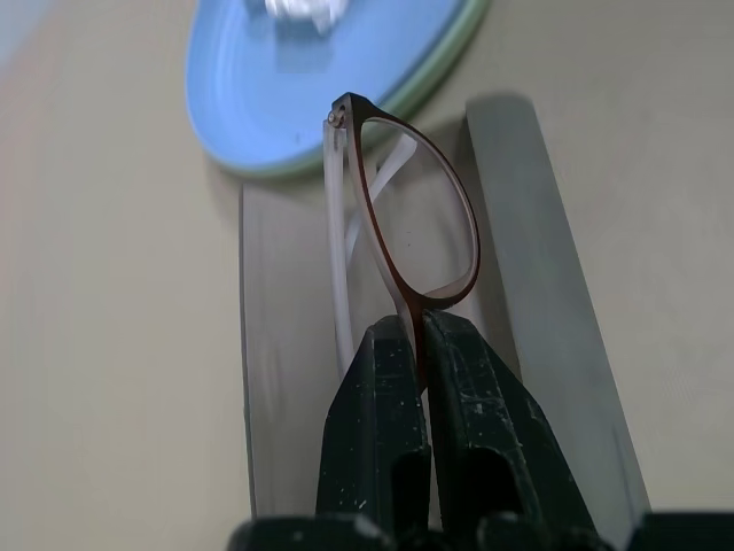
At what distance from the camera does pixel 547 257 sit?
5.27 inches

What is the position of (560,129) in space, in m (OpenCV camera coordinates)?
(0.062, -0.049, 0.144)

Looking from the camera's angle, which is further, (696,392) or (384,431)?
(696,392)

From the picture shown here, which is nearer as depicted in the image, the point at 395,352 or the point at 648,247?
the point at 395,352

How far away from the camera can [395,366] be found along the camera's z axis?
76 mm

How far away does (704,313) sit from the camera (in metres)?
0.113

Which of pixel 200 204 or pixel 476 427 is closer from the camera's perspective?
pixel 476 427

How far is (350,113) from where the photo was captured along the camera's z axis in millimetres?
114

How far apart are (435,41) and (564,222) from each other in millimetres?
91

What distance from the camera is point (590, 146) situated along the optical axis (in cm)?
13.8

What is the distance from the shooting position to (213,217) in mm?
241

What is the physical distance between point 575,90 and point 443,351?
0.114 meters

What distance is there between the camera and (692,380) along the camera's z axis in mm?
111

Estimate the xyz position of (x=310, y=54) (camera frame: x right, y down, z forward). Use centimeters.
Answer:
(-2.7, -10.6, 21.1)

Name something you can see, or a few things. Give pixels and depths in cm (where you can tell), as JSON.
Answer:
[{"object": "glasses", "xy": [415, 224]}, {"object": "green plate", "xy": [442, 63], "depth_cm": 17.3}]

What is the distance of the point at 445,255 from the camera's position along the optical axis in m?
0.138

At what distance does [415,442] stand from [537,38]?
15.4 cm

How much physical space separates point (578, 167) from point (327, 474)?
0.120 metres
